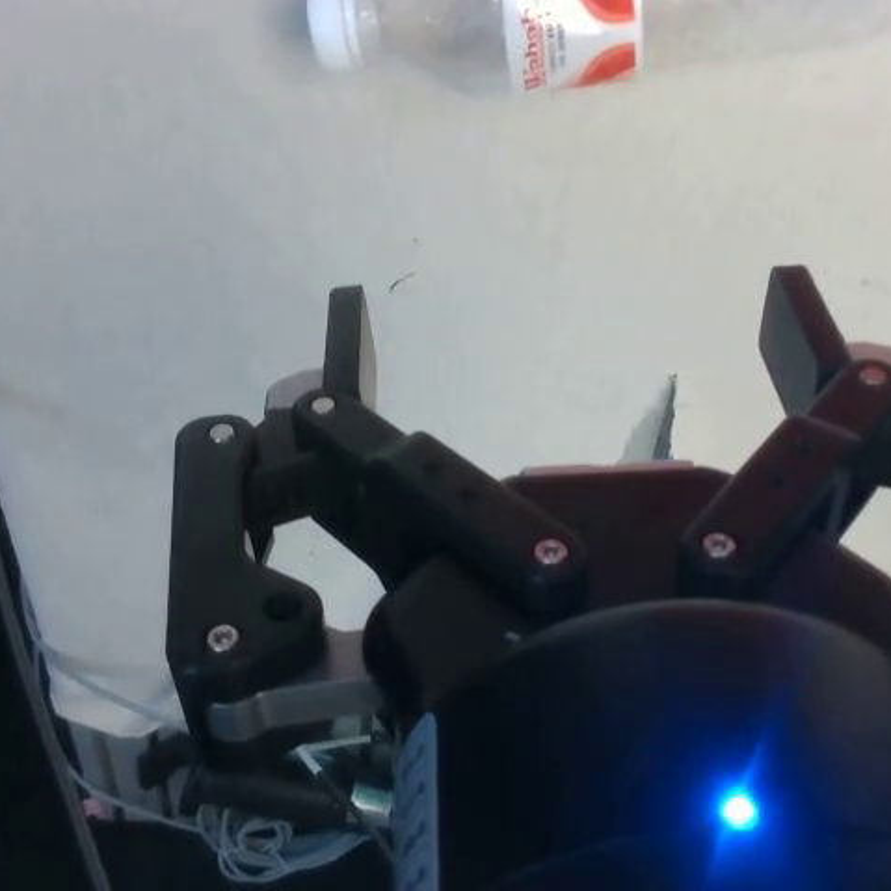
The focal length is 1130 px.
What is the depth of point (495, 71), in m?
0.482
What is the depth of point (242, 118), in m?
0.498
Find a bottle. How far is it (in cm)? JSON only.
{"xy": [519, 45], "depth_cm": 41.0}
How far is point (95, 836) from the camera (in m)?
0.952
